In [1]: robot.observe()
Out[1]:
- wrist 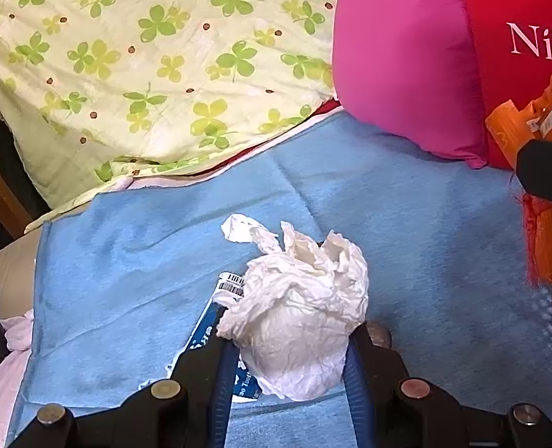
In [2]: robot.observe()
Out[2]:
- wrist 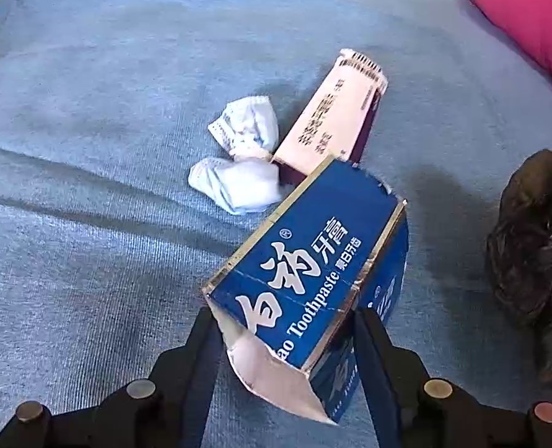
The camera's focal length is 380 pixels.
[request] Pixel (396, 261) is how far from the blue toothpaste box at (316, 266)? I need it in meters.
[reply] 0.043 m
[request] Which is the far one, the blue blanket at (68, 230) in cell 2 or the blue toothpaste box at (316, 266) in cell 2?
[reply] The blue blanket
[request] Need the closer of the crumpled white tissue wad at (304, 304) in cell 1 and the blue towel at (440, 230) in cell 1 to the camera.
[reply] The crumpled white tissue wad
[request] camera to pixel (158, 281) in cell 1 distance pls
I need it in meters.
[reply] 0.527 m
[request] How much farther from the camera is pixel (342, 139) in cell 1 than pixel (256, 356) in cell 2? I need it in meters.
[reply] 0.518 m
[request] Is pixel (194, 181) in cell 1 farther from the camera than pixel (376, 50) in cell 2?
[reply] Yes
